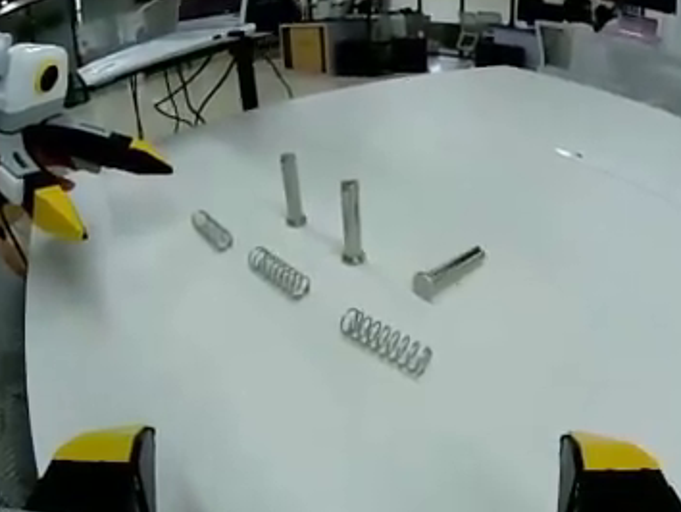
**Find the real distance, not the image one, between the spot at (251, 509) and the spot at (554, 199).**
35.1 centimetres.

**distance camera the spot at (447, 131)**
51.4 centimetres.

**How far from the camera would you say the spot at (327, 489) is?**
15.0 centimetres.

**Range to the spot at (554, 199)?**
34.4 centimetres.

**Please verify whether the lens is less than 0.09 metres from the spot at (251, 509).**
No.

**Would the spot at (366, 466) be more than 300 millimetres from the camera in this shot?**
No.

